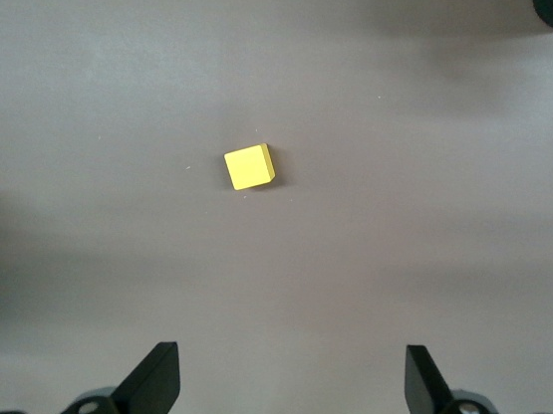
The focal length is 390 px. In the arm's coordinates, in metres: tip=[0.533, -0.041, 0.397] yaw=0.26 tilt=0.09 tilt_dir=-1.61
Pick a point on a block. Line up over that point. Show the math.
Block: pixel (251, 168)
Spot straight below the gripper: (318, 200)
Error right in the picture ~ -0.084 m
Error up in the picture ~ 0.050 m
Picture right, in the arm's axes = (cos(yaw), sin(yaw)) = (cos(0.26), sin(0.26)) = (0.966, 0.257)
Picture up, in the arm's axes = (-sin(yaw), cos(yaw)) = (-0.257, 0.966)
Move = error right * picture right + error up * picture up = -0.084 * (0.966, 0.257) + 0.050 * (-0.257, 0.966) = (-0.094, 0.027) m
Target = tip + move = (0.533, -0.041) + (-0.094, 0.027) = (0.439, -0.014) m
Length of the move = sqrt((-0.094)**2 + 0.027**2) = 0.098 m
Lined up to begin with (within 0.02 m)? 0.098 >= 0.02, so no
